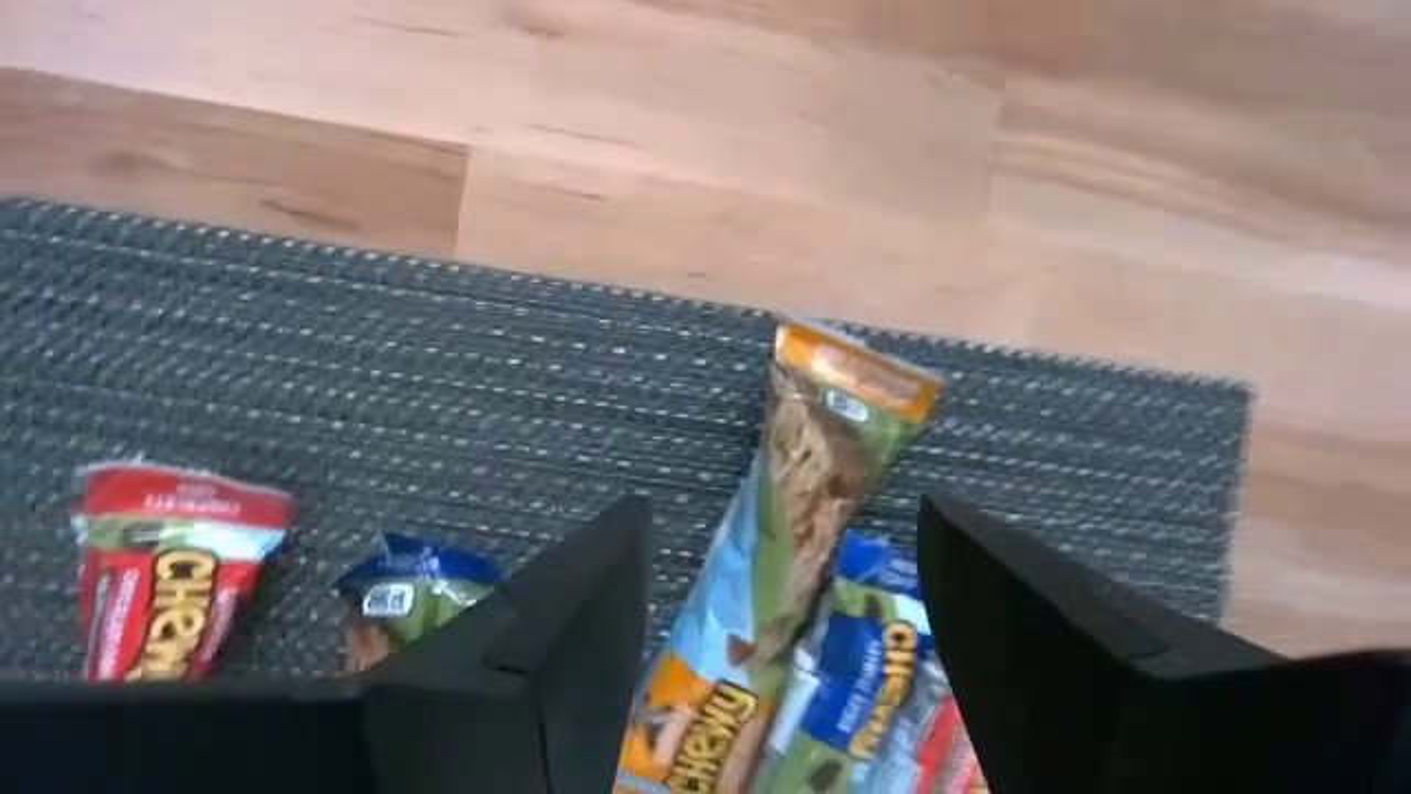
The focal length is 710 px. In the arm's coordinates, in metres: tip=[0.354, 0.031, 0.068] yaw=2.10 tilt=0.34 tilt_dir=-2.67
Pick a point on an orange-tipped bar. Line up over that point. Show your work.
Orange-tipped bar: at (821, 473)
Where the gripper would land: (749, 463)
Error right in the image: about 0.017 m
Error up in the image: about -0.002 m
Image right, in the arm's axes = (cos(yaw), sin(yaw)) = (cos(2.10), sin(2.10)) = (-0.505, 0.863)
Image up, in the arm's axes = (-sin(yaw), cos(yaw)) = (-0.863, -0.505)
Move = error right * image right + error up * image up = 0.017 * (-0.505, 0.863) + (-0.002) * (-0.863, -0.505) = (-0.007, 0.016) m
Goal = tip + move = (0.354, 0.031) + (-0.007, 0.016) = (0.347, 0.047) m
Length of the move = sqrt((-0.007)^2 + 0.016^2) = 0.017 m
Lined up already (within 0.02 m)? 0.017 < 0.02, so yes
